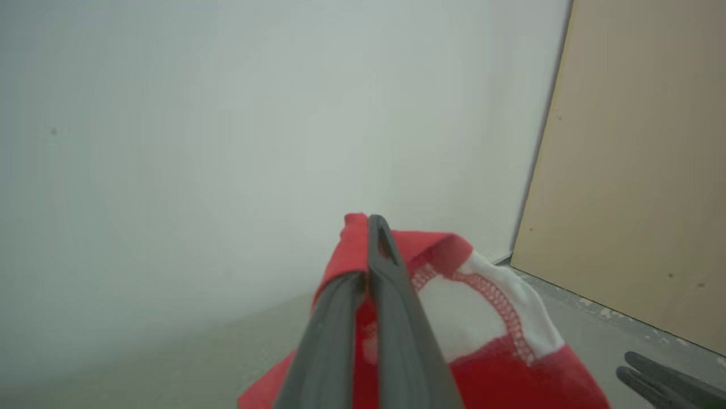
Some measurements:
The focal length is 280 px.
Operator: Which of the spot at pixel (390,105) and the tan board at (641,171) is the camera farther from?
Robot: It would be the tan board at (641,171).
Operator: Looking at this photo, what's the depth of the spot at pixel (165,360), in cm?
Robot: Estimated at 30.4 cm.
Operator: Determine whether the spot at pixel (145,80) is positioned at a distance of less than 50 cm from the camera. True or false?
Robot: True.
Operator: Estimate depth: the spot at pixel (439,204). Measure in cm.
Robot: Its depth is about 81.4 cm.
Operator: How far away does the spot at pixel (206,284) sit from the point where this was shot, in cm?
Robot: 47.0 cm.
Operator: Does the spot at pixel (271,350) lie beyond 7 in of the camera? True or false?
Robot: True.
